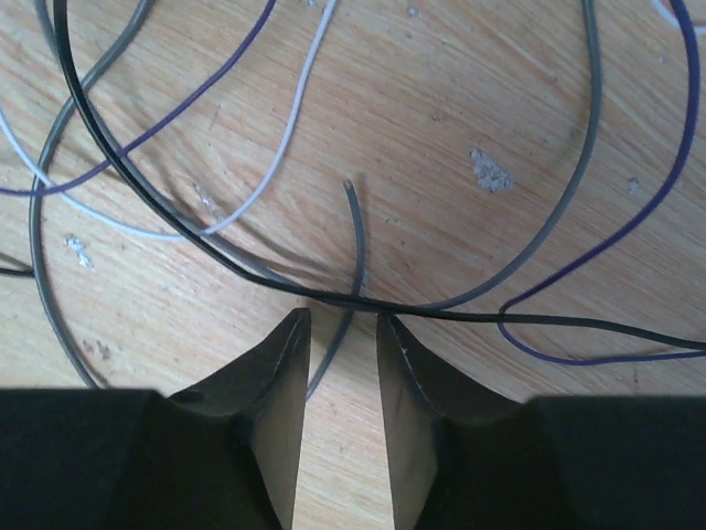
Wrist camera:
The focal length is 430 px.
Query: is the spot at 163,169 behind the spot at 188,446 depth-wise
Result: yes
Query: The spot at 562,384 — depth? Roughly is fine.
Result: I'd say 6 inches.
Query: What is the true 3D distance from the spot at 221,97 to the spot at 528,127? Roughly is fine.
Result: Estimated: 4 inches.
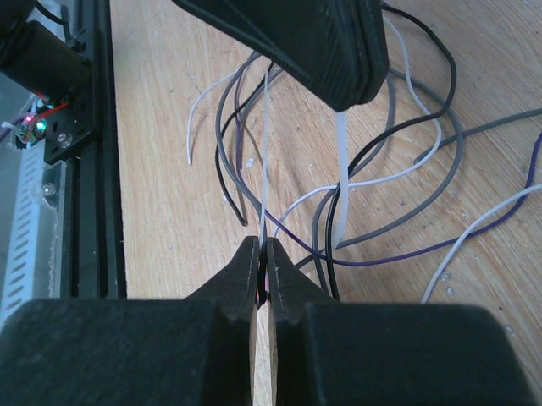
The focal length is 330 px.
Query: is the spot at 44,188 behind the spot at 211,128 depth-wise
Result: yes
Query: The spot at 96,232 — depth? Roughly is fine.
Result: I'd say 10 inches.
Query: What is the true 3D distance from the spot at 439,50 to the spot at 44,188? Roughly is fine.
Result: Estimated: 14 inches.
